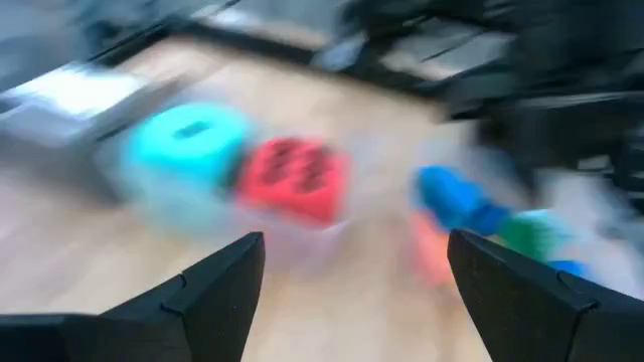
**On a mirror-reversed display of this view, which side of the red die near <293, 180> would the cyan die near <186, 146> show up on, left or right?**
right

**If I exchange the positions of the cyan die near <186, 146> and the red die near <293, 180>, which way does the red die near <293, 180> travel in this photo, right or left?**
left

